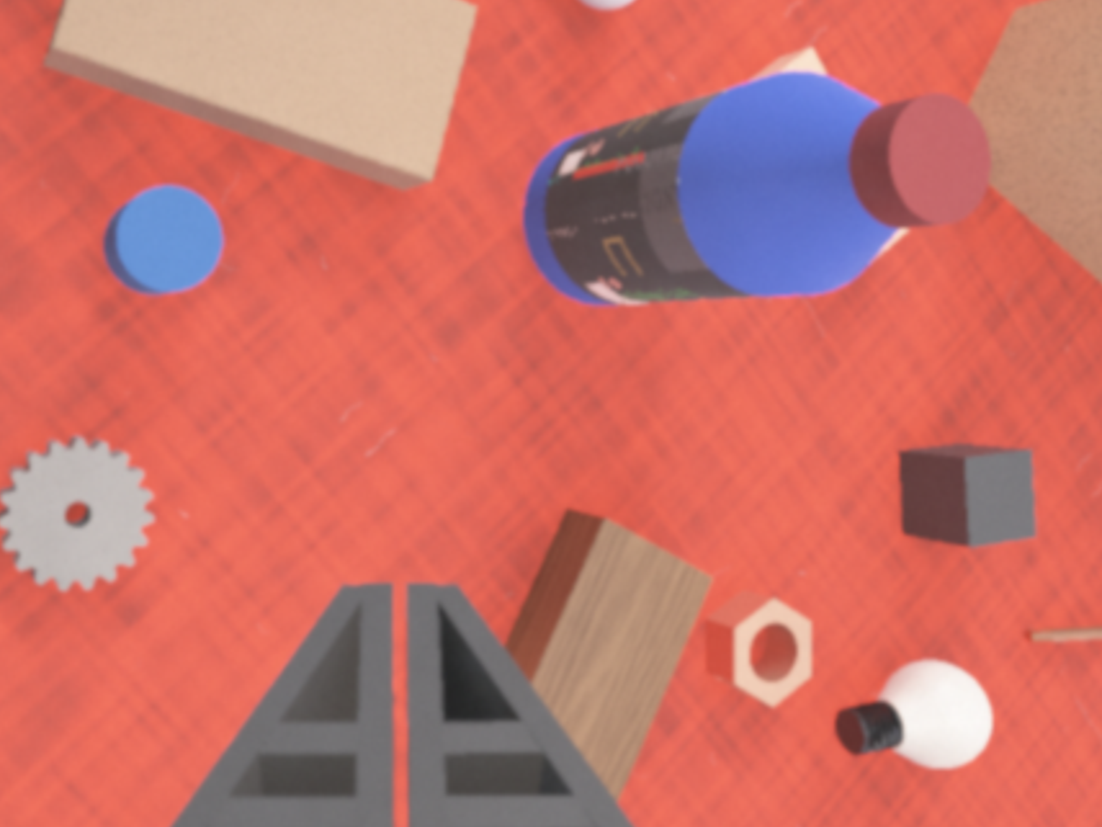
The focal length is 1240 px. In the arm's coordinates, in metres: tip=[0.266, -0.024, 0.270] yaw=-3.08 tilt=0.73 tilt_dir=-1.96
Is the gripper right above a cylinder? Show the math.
Cylinder: at (163, 240)
Spot straight below the gripper: (58, 432)
Offset right in the image ≈ 0.025 m
Offset up in the image ≈ 0.054 m
Image right, in the arm's axes = (cos(yaw), sin(yaw)) = (cos(-3.08), sin(-3.08)) = (-0.998, -0.062)
Image up, in the arm's axes = (-sin(yaw), cos(yaw)) = (0.062, -0.998)
Move = offset right * image right + offset up * image up = 0.025 * (-0.998, -0.062) + 0.054 * (0.062, -0.998) = (-0.022, -0.055) m
New position = tip + move = (0.266, -0.024) + (-0.022, -0.055) = (0.244, -0.079) m
Length of the move = sqrt((-0.022)^2 + (-0.055)^2) = 0.059 m
Lined up (within 0.02 m)? 0.059 >= 0.02, so no
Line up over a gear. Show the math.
Gear: at (83, 537)
Spot straight below the gripper: (58, 432)
Offset right in the image ≈ 0.005 m
Offset up in the image ≈ -0.028 m
Image right, in the arm's axes = (cos(yaw), sin(yaw)) = (cos(-3.08), sin(-3.08)) = (-0.998, -0.062)
Image up, in the arm's axes = (-sin(yaw), cos(yaw)) = (0.062, -0.998)
Move = offset right * image right + offset up * image up = 0.005 * (-0.998, -0.062) + (-0.028) * (0.062, -0.998) = (-0.007, 0.028) m
New position = tip + move = (0.266, -0.024) + (-0.007, 0.028) = (0.259, 0.004) m
Length of the move = sqrt((-0.007)^2 + 0.028^2) = 0.029 m
Already lined up (within 0.02 m)? 0.029 >= 0.02, so no
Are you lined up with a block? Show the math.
Block: at (606, 637)
Spot straight below the gripper: (58, 432)
Offset right in the image ≈ 0.165 m
Offset up in the image ≈ -0.068 m
Image right, in the arm's axes = (cos(yaw), sin(yaw)) = (cos(-3.08), sin(-3.08)) = (-0.998, -0.062)
Image up, in the arm's axes = (-sin(yaw), cos(yaw)) = (0.062, -0.998)
Move = offset right * image right + offset up * image up = 0.165 * (-0.998, -0.062) + (-0.068) * (0.062, -0.998) = (-0.169, 0.058) m
New position = tip + move = (0.266, -0.024) + (-0.169, 0.058) = (0.097, 0.034) m
Length of the move = sqrt((-0.169)^2 + 0.058^2) = 0.179 m
Lined up (within 0.02 m)? 0.179 >= 0.02, so no
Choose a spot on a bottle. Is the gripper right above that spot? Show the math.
Bottle: at (750, 191)
Spot straight below the gripper: (58, 432)
Offset right in the image ≈ 0.154 m
Offset up in the image ≈ 0.063 m
Image right, in the arm's axes = (cos(yaw), sin(yaw)) = (cos(-3.08), sin(-3.08)) = (-0.998, -0.062)
Image up, in the arm's axes = (-sin(yaw), cos(yaw)) = (0.062, -0.998)
Move = offset right * image right + offset up * image up = 0.154 * (-0.998, -0.062) + 0.063 * (0.062, -0.998) = (-0.150, -0.072) m
New position = tip + move = (0.266, -0.024) + (-0.150, -0.072) = (0.116, -0.096) m
Length of the move = sqrt((-0.150)^2 + (-0.072)^2) = 0.166 m
Lined up (within 0.02 m)? 0.166 >= 0.02, so no
